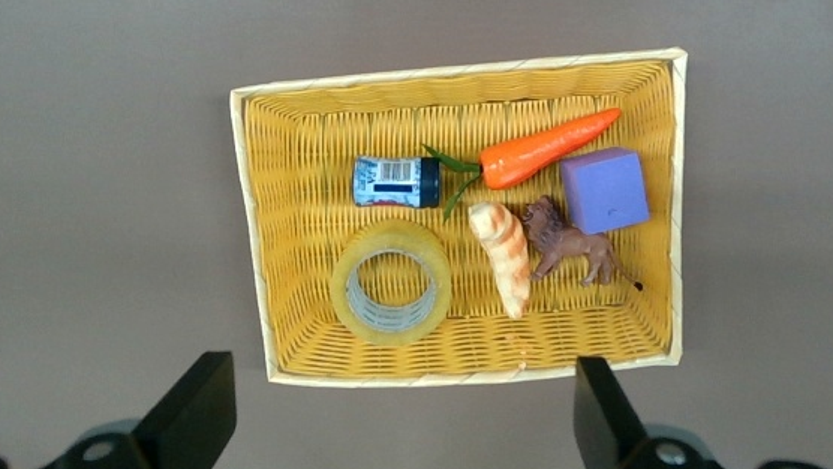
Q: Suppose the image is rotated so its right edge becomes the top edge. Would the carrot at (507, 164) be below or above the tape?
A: above
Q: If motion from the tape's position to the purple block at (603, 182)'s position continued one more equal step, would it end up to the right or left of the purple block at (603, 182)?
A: right
